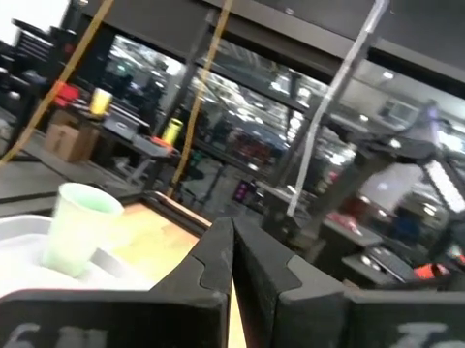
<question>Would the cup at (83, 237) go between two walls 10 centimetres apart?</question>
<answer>yes</answer>
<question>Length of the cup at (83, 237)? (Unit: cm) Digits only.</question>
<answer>11.5</answer>
